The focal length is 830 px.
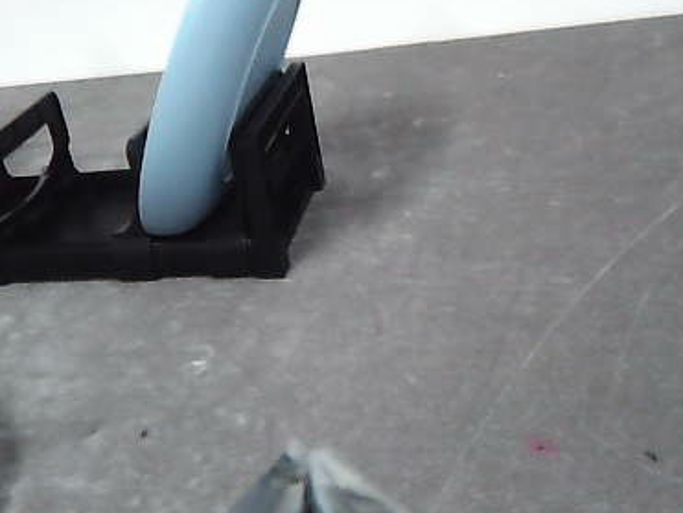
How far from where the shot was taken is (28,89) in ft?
2.737

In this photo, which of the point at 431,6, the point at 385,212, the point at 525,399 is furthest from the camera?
the point at 431,6

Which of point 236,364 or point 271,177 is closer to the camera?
point 236,364

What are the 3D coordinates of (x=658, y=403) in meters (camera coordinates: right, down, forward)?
(0.117, 0.055, 0.309)

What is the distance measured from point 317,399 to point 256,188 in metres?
0.126

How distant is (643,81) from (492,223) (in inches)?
8.56

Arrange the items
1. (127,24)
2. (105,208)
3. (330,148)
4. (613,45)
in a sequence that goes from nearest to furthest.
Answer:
(105,208) < (330,148) < (613,45) < (127,24)

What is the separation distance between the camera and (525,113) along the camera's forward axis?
0.578 metres

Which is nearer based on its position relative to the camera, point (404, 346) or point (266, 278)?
point (404, 346)

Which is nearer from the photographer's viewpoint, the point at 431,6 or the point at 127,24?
the point at 431,6

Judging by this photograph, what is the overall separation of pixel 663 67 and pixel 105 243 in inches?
16.11

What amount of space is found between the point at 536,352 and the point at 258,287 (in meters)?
0.149

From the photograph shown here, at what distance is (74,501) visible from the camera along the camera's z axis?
1.013ft

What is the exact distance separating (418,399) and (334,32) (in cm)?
51.6

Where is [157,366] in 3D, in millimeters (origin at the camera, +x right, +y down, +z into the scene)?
(-85, 51, 377)

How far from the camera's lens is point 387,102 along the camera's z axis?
2.103 feet

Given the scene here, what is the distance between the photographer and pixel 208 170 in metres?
0.412

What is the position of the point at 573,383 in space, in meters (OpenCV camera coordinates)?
(0.091, 0.050, 0.326)

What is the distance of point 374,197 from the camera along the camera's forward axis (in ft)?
1.643

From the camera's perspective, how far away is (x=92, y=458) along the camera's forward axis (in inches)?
12.90

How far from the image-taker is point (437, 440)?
31.0cm

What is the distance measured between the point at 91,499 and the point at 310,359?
0.110 m

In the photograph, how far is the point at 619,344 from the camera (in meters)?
0.343
